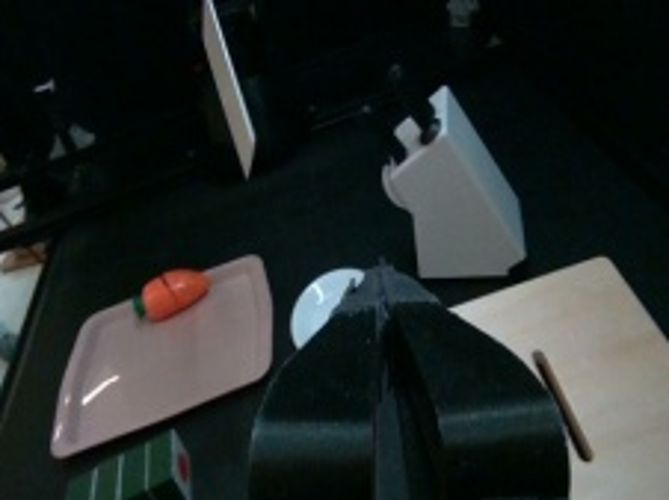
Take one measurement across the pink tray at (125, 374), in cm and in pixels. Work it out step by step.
Physical span ≈ 23.0 cm
Edges: (61, 392), (271, 312)
Span in pixels = √((271 - 61)² + (392 - 312)²) = 225 px
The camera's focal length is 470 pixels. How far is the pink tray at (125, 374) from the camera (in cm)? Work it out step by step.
Distance from the camera = focal length · physical span / span in pixels = 470 · 23.0 / 225 = 48.0 cm
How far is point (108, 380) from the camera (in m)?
0.50
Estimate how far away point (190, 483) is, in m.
0.40
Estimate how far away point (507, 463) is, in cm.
7.2
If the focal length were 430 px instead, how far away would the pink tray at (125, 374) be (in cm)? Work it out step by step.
Distance from the camera = focal length · physical span / span in pixels = 430 · 23.0 / 225 = 44.0 cm
